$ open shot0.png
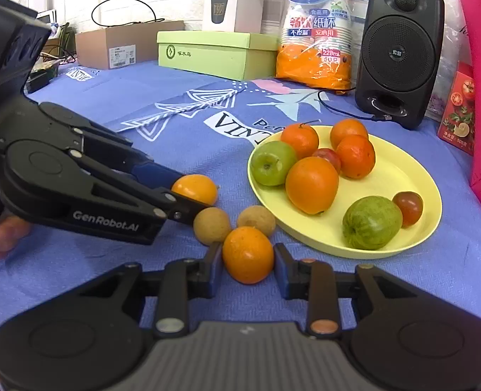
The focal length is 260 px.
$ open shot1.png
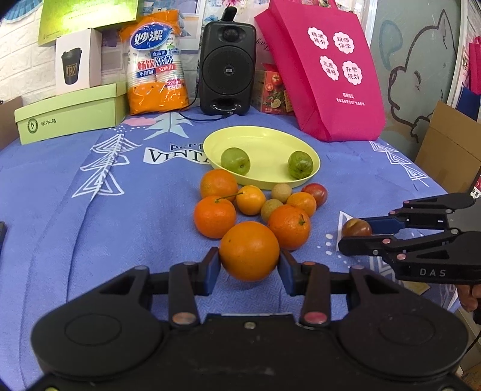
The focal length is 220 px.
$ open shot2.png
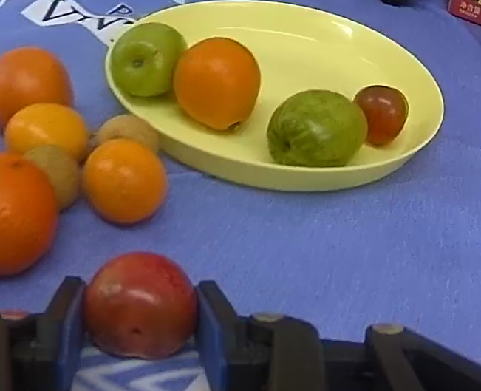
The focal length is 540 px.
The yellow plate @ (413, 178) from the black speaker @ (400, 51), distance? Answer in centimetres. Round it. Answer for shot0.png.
22 cm.
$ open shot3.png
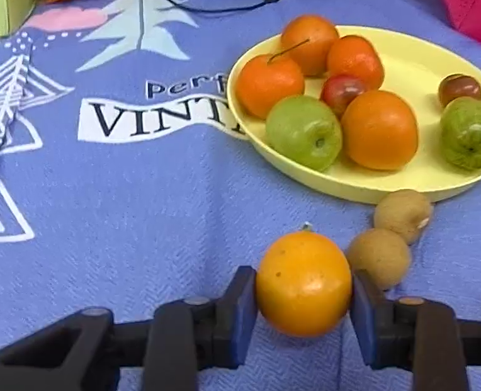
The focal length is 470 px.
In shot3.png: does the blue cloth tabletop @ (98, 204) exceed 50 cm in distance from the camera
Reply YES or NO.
NO.
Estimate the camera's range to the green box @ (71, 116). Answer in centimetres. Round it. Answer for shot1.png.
37 cm.
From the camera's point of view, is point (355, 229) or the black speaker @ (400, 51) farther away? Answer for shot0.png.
The black speaker @ (400, 51).
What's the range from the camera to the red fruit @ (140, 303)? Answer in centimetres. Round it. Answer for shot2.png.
13 cm.
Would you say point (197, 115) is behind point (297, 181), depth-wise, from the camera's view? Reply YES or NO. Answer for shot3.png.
YES.
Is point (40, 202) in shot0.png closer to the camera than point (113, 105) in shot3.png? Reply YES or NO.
YES.
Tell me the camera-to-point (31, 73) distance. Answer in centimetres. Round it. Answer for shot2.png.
24 cm.
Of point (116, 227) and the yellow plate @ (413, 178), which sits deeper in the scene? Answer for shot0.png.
The yellow plate @ (413, 178).
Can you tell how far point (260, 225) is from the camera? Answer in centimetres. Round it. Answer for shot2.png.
23 cm.
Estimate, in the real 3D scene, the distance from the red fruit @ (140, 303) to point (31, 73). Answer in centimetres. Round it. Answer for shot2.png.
16 cm.
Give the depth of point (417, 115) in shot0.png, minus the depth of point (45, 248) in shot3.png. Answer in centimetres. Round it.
12 cm.
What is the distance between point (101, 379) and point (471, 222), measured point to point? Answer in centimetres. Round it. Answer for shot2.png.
18 cm.
